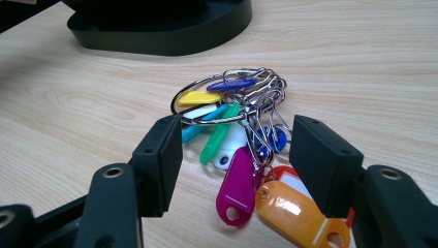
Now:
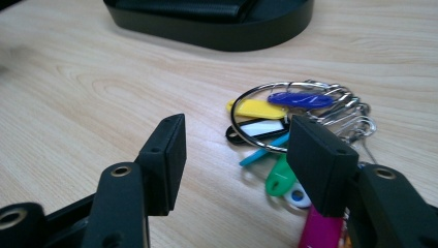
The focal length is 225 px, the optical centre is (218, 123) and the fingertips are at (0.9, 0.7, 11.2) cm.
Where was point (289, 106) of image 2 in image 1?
[223, 91]
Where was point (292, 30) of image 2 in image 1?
[234, 31]
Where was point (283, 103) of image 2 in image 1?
[218, 89]
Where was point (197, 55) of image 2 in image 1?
[152, 62]
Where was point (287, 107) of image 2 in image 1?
[221, 92]
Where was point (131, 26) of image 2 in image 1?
[95, 45]
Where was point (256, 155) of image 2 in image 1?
[192, 133]
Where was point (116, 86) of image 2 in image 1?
[78, 97]
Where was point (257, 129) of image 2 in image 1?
[197, 112]
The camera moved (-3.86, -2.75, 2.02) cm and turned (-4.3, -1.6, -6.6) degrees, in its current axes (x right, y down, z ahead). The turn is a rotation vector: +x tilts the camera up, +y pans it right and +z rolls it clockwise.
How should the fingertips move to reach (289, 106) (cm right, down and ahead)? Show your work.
Same point in image 1: (223, 91)
Lens distortion: small
Without the rotation = (223, 91) rotated by (4.3, 1.6, 6.6) degrees = (234, 75)
Shift in x = 234 − 289 = -55 px
Pixels from centre = 234 − 218 = 16 px
Depth = (focal length × move right − pixels from centre × move ahead) / shift = (225 × (-3.86) − 16 × 2.02) / (-55) = (-868.5 − 32.32) / (-55) = -900.82 / (-55) = 16.4 cm
Right of the camera = (x − centre x) × depth / focal length = (289 − 218) × 16.4 / 225 = 5.2 cm
Down from the camera = (y − centre y) × depth / focal length = (106 − 123) × 16.4 / 225 = -1.2 cm
From the fingertips = (right, down, depth) − fingertips = (5.2, -1.2, 16.4) − (0.9, 0.7, 11.2) = (4.3, -1.9, 5.2) cm
If I closed now, would that point be between the fingertips? no
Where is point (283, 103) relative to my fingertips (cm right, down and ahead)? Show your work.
Same point in image 1: (218, 89)
Lens distortion: small
Without the rotation = (218, 89) rotated by (4.3, 1.6, 6.6) degrees = (229, 72)
Shift in x = 229 − 283 = -54 px
Pixels from centre = 229 − 218 = 11 px
Depth = (focal length × move right − pixels from centre × move ahead) / shift = (225 × (-3.86) − 11 × 2.02) / (-54) = (-868.5 − 22.22) / (-54) = -890.72 / (-54) = 16.5 cm
Right of the camera = (x − centre x) × depth / focal length = (283 − 218) × 16.5 / 225 = 4.8 cm
Down from the camera = (y − centre y) × depth / focal length = (103 − 123) × 16.5 / 225 = -1.5 cm
From the fingertips = (right, down, depth) − fingertips = (4.8, -1.5, 16.5) − (0.9, 0.7, 11.2) = (3.9, -2.2, 5.3) cm
If I closed now, would that point be between the fingertips? no
